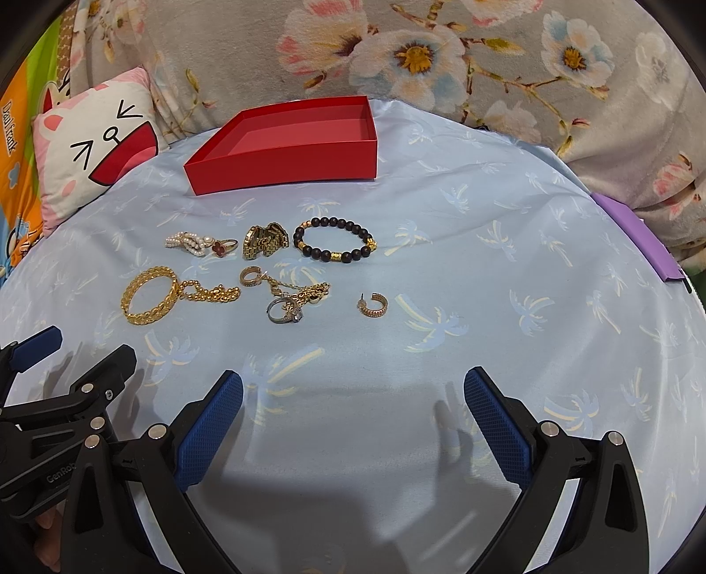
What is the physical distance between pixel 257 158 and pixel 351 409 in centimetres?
27.9

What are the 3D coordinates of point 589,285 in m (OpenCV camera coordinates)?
(0.230, -0.011, 0.194)

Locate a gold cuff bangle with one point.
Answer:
(150, 301)

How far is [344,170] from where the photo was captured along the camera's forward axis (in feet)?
0.950

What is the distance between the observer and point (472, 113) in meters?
0.411

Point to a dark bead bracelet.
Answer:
(336,241)

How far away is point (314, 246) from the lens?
22.1 centimetres

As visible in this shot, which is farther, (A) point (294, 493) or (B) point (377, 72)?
(B) point (377, 72)

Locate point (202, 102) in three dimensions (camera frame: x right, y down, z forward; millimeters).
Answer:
(-351, -446, 436)

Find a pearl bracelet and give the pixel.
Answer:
(188, 242)

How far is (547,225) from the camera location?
0.853ft

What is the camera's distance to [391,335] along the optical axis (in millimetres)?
160

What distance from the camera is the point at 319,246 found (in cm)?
22.0

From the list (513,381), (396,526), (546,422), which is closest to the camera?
(546,422)

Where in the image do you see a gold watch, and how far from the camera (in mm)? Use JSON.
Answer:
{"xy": [265, 241], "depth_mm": 208}

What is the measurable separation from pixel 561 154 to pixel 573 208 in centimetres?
18.1

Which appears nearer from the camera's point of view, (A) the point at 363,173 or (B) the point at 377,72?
(A) the point at 363,173

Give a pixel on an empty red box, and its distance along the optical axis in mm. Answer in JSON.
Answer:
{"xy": [287, 161], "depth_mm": 277}

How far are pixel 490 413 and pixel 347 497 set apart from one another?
0.072m

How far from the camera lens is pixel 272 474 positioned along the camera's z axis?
0.103 m

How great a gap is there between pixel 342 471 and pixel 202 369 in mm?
97

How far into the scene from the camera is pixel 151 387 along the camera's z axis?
0.127 metres

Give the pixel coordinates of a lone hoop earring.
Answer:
[373, 305]
